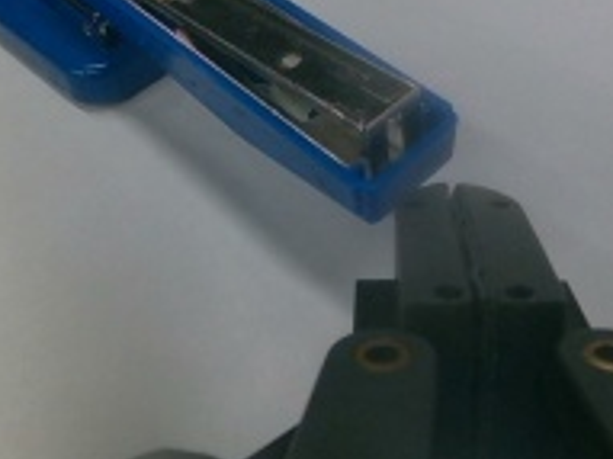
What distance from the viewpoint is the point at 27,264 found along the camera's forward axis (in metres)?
0.15

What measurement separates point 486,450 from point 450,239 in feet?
0.09

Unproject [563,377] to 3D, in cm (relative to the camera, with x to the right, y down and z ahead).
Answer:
(2.5, 1.4, 6.5)

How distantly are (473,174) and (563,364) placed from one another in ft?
0.31

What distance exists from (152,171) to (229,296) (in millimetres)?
39

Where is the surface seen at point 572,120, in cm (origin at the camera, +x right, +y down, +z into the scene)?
(6.4, -2.6, 15.9)

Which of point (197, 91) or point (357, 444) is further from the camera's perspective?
point (197, 91)

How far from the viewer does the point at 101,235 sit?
0.16 metres

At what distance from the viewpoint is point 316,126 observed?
0.12 m

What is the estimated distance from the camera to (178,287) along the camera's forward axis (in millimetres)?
148

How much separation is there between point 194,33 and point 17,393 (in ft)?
0.25

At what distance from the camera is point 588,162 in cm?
15.3

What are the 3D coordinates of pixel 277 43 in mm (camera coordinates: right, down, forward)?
(-5, -35, 132)

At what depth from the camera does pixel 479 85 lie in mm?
169

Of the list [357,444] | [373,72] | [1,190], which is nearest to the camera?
[357,444]

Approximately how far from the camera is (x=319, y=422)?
61 millimetres

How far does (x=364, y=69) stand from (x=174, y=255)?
5.8 centimetres

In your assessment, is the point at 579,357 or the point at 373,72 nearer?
the point at 579,357

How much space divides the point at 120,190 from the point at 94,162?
0.037 ft

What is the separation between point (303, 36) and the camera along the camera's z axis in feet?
0.43

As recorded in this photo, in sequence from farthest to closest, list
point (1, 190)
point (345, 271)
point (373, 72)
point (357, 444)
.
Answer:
point (1, 190), point (345, 271), point (373, 72), point (357, 444)

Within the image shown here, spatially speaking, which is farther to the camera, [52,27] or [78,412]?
[52,27]

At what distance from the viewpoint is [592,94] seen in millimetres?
163
